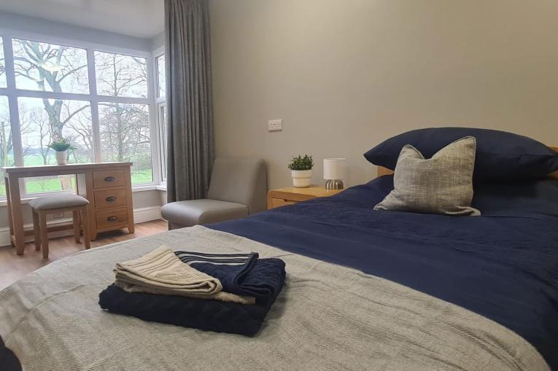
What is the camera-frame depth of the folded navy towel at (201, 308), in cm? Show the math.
Opposite edges: (100, 307), (286, 276)
Real size across the view: about 38.4 cm
Apparent size = sqrt((286 - 100)^2 + (307 - 276)^2) = 189 px
Focal length: about 340 px
Distance = focal length * real size / apparent size = 340 * 38.4 / 189 = 69.1 cm
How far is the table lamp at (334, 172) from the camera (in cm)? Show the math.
Opposite edges: (334, 158), (334, 190)
Real size across the view: about 23.9 cm
Apparent size = 190 - 158 = 32 px
Distance = focal length * real size / apparent size = 340 * 23.9 / 32 = 253.9 cm
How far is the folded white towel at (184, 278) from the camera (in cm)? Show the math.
Opposite edges: (115, 283), (254, 298)
Real size across the view: about 31.3 cm
Apparent size = sqrt((254 - 115)^2 + (298 - 283)^2) = 140 px
Distance = focal length * real size / apparent size = 340 * 31.3 / 140 = 76.0 cm
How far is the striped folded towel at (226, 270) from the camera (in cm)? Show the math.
Opposite edges: (181, 260), (284, 262)
Real size across the view: about 24.7 cm
Apparent size = sqrt((284 - 181)^2 + (262 - 260)^2) = 103 px
Distance = focal length * real size / apparent size = 340 * 24.7 / 103 = 81.5 cm
